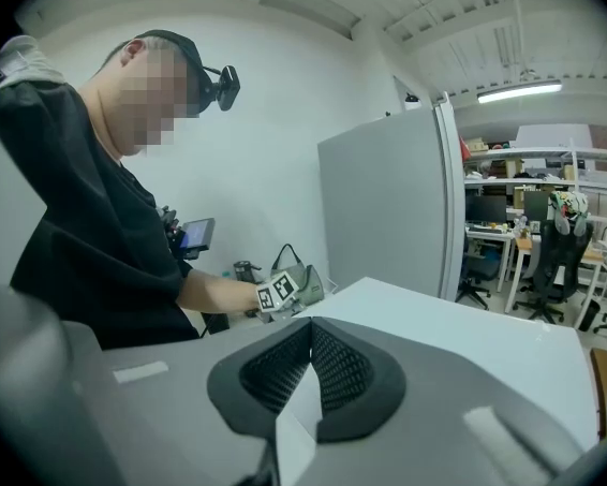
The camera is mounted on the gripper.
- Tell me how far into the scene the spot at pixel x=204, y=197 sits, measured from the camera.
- 60.1cm
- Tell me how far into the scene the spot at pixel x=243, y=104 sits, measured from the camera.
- 59.9cm
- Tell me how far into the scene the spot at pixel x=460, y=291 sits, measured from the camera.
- 135.4cm
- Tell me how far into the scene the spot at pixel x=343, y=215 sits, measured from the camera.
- 64.3cm
